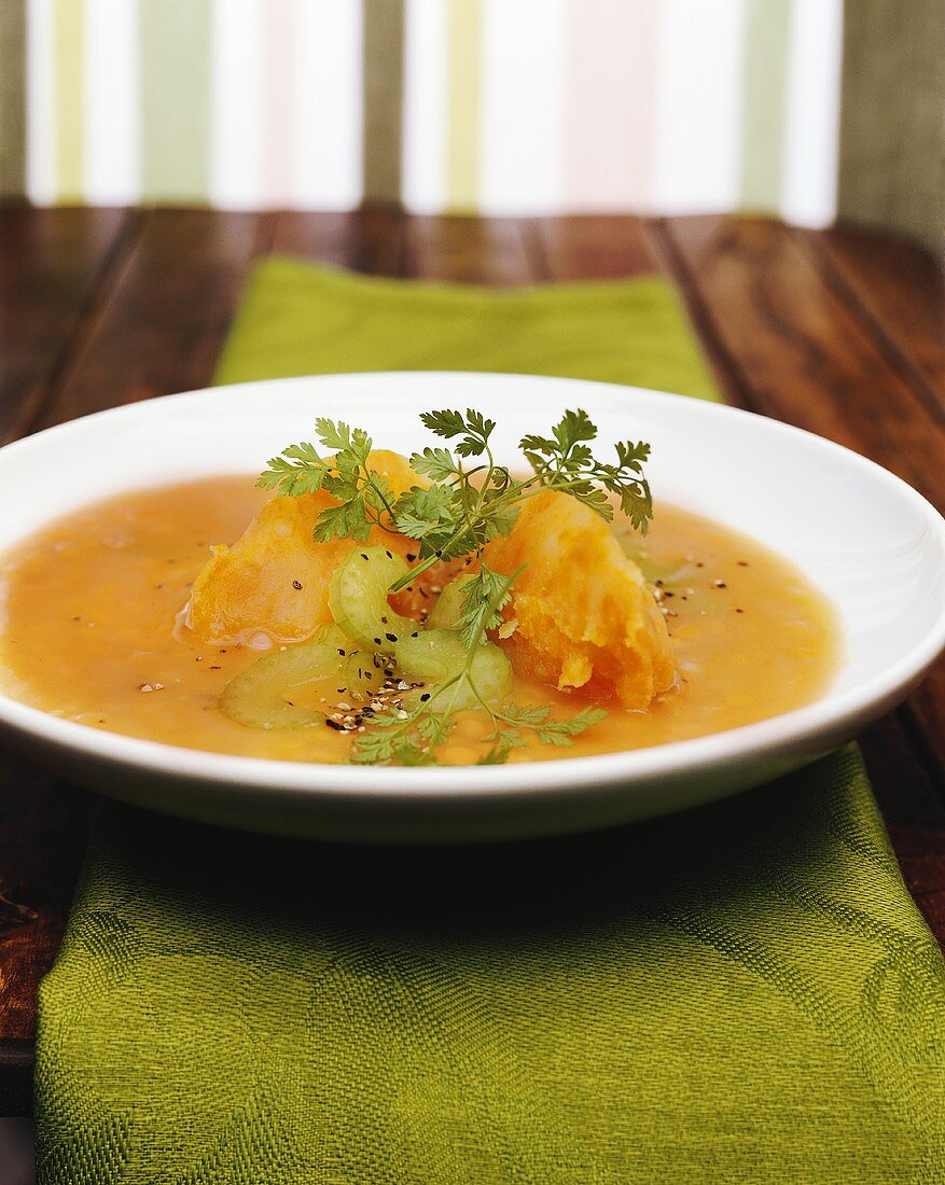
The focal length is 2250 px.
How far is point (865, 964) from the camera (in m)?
0.46
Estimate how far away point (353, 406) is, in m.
0.65
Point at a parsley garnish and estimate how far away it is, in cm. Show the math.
Pixel: (458, 535)
Opposite edges: (433, 760), (469, 407)
Apparent size = sqrt((469 - 433)^2 + (760 - 407)^2) = 355 px
True size: about 8.2 cm
Depth = focal length * true size / apparent size = 2250 * 8.2 / 355 = 52.0 cm
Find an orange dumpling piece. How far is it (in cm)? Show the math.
Pixel: (282, 568)
Opposite edges: (195, 635), (411, 469)
Apparent size = sqrt((411 - 195)^2 + (635 - 469)^2) = 272 px
True size: about 6.4 cm
Depth = focal length * true size / apparent size = 2250 * 6.4 / 272 = 52.9 cm
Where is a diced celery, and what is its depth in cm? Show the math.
Pixel: (286, 678)
Opposite edges: (228, 715), (353, 646)
Apparent size = sqrt((353 - 228)^2 + (715 - 646)^2) = 143 px
True size: about 3.1 cm
Depth = focal length * true size / apparent size = 2250 * 3.1 / 143 = 48.8 cm
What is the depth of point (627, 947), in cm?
46.4
